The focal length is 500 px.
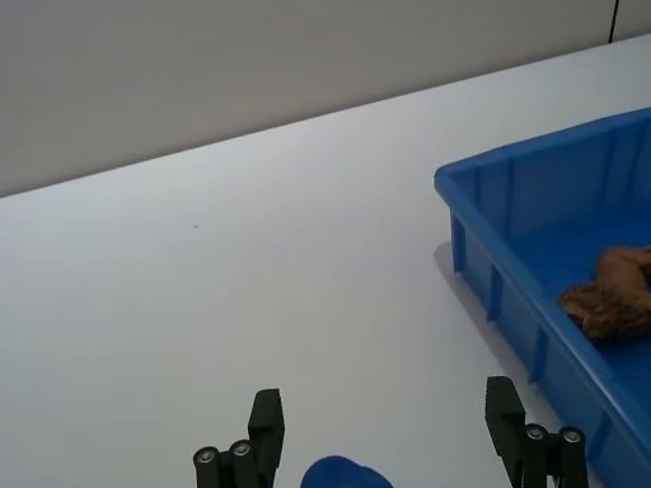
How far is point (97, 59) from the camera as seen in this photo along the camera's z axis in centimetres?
43.8

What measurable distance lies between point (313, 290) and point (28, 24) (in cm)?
31.7

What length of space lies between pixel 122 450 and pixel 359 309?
155 mm

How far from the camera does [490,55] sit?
53.3 cm

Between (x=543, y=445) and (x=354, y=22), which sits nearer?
(x=543, y=445)

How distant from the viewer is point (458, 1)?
19.27 inches

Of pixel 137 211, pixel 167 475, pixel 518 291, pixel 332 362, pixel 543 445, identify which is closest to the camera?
pixel 543 445

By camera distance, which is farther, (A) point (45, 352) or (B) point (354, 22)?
(B) point (354, 22)

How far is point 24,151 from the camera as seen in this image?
469 millimetres

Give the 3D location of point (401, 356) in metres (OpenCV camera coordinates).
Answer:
(0.045, 0.067, 0.299)

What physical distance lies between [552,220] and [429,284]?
9.3 cm

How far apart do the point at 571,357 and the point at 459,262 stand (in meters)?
0.135

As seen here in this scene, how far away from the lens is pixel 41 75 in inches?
17.08

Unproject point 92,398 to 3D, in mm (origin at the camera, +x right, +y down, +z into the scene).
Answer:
(-135, 90, 301)

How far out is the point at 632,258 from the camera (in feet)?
0.901

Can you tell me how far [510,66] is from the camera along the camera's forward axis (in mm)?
548

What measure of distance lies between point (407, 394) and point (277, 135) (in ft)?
0.973

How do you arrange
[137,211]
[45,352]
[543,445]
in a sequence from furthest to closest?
[137,211], [45,352], [543,445]

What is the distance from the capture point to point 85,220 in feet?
1.387

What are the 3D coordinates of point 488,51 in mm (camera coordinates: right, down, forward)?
(178, -210, 530)

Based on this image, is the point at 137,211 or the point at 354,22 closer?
the point at 137,211

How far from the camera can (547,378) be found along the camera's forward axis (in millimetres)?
250

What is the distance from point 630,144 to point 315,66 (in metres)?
0.299
